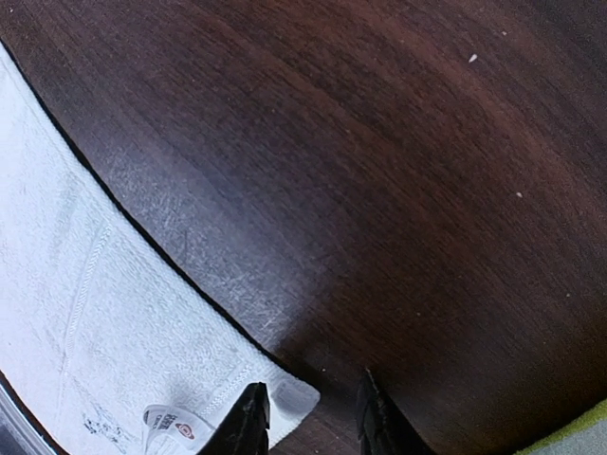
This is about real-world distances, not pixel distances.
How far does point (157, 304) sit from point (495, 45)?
13.5 centimetres

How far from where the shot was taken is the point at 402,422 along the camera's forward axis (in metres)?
0.07

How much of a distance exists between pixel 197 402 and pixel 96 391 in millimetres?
75

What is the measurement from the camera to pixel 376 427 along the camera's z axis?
0.231ft

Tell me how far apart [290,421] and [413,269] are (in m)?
0.07

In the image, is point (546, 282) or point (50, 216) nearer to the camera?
point (546, 282)

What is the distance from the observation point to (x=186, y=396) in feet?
0.37

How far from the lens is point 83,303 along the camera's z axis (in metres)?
0.12

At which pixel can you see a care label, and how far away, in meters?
(169, 422), 0.120 meters

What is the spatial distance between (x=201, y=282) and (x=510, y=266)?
0.306 ft

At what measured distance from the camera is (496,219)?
7.5 cm

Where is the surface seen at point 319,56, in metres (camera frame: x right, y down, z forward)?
(0.003, -0.045, 0.077)

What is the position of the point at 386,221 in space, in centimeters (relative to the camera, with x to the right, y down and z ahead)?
(2.0, -0.1, 8.2)

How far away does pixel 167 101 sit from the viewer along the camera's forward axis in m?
0.09

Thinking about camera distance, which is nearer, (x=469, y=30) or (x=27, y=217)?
(x=469, y=30)

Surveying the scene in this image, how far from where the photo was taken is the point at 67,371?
0.448 ft

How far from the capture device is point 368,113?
3.06 inches

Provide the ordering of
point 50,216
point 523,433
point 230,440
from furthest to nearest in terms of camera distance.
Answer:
point 50,216
point 523,433
point 230,440
